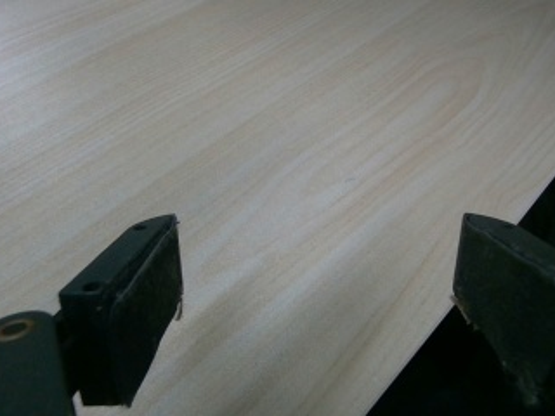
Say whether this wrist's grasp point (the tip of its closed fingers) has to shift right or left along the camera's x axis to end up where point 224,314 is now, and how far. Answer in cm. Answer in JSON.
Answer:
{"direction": "left", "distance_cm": 3.1}

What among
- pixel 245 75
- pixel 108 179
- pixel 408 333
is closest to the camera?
pixel 408 333

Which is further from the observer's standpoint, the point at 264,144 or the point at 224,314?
the point at 264,144

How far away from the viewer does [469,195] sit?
153mm

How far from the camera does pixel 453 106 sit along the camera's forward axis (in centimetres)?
17.7

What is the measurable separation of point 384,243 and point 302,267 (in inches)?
1.28

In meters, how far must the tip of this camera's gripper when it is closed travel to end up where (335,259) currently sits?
0.026

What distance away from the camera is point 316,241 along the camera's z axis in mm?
139

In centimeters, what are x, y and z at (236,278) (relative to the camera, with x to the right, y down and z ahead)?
(-1.4, 2.4, 13.1)

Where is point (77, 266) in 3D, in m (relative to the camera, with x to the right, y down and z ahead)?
(-0.068, 0.020, 0.130)

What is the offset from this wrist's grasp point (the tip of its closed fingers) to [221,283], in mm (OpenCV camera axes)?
(-33, 18, 16)

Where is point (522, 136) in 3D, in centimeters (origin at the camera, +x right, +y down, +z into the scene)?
(11.4, -3.4, 17.0)

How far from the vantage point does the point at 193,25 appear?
198 mm

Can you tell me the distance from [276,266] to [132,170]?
6.9 cm

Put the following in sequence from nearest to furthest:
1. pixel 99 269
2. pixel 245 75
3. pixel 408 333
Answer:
1. pixel 99 269
2. pixel 408 333
3. pixel 245 75

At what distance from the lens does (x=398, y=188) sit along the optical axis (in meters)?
0.152

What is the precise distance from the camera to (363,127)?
6.61 inches

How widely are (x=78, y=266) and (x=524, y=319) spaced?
0.130 meters

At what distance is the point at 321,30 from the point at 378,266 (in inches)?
5.30

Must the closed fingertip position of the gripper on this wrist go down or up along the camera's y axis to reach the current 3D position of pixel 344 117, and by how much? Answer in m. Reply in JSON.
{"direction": "up", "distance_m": 0.049}

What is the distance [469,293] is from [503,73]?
15.6cm

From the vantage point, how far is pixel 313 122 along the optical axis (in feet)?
0.551

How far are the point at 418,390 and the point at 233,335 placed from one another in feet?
0.198

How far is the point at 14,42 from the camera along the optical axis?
18.5cm

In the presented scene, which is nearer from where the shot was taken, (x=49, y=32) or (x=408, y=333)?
(x=408, y=333)

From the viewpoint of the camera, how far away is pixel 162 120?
164mm

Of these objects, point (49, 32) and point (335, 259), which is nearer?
point (335, 259)
